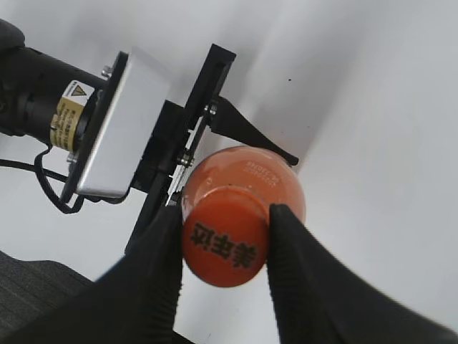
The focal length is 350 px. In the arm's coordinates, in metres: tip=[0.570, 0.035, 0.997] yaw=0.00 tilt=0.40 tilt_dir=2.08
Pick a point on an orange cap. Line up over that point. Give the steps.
Orange cap: at (225, 244)
Where the gripper would land: (227, 232)
Gap right in the picture ≈ 0.002 m
Gap up in the picture ≈ 0.000 m
Picture right, in the arm's axes = (cos(yaw), sin(yaw)) = (cos(0.00), sin(0.00)) = (1.000, 0.000)
Picture up, in the arm's axes = (-sin(yaw), cos(yaw)) = (0.000, 1.000)
Move = gap right × picture right + gap up × picture up = 0.002 × (1.000, 0.000) + 0.000 × (0.000, 1.000) = (0.002, 0.000) m
New position = tip + move = (0.570, 0.035) + (0.002, 0.000) = (0.572, 0.035) m
Length of the move = √(0.002² + 0.000²) = 0.002 m
Lined up before the move (within 0.02 m)? 0.002 < 0.02, so yes
